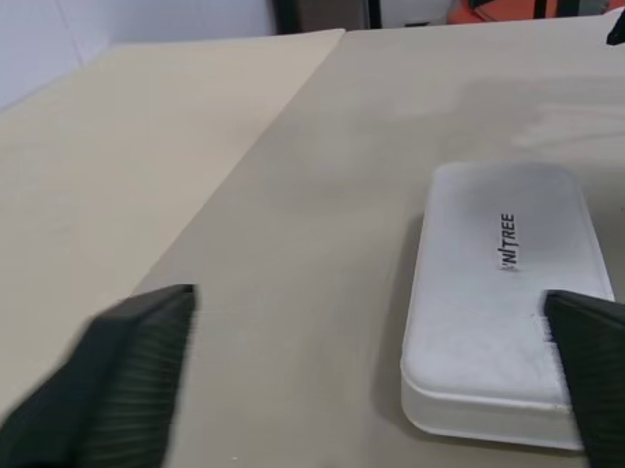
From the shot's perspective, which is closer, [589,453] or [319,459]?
[589,453]

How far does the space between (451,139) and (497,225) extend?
17.4 centimetres

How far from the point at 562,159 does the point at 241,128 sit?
10.89 inches

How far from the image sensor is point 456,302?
222 millimetres

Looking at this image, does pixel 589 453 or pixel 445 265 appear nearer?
pixel 589 453

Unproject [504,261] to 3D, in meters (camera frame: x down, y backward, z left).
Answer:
(0.013, -0.244, -0.088)

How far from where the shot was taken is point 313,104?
0.536 m

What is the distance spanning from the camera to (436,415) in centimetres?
19.0

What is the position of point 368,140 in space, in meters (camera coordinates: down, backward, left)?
(-0.076, -0.447, -0.046)

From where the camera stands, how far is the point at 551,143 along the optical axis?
40.0 centimetres

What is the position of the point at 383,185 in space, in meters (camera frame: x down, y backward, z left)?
(-0.033, -0.378, -0.050)

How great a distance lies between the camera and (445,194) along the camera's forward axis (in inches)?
11.76

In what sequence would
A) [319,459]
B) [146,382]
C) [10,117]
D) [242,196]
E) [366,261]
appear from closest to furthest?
[146,382] < [319,459] < [366,261] < [242,196] < [10,117]

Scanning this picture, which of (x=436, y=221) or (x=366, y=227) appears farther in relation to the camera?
(x=366, y=227)

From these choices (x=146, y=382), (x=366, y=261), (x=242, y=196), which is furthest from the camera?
(x=242, y=196)

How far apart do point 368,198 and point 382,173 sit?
0.123 feet

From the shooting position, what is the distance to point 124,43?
84.3 centimetres

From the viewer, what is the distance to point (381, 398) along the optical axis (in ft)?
0.718

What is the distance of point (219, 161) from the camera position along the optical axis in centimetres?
45.4

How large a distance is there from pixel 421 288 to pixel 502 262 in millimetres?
44

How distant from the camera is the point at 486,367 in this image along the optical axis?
0.627 feet

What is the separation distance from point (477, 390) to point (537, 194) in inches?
5.71
